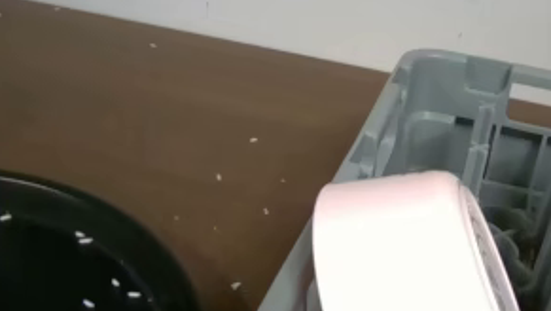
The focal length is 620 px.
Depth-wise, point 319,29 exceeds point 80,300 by 30.2 centimetres.
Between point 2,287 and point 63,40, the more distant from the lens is point 63,40.
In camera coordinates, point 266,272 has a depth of 36.6 centimetres.
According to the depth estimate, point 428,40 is 60.1 centimetres from the camera.
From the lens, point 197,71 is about 61.1 centimetres away.
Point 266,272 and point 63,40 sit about 40.0 centimetres from each other.
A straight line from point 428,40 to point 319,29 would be 11.3 centimetres long.
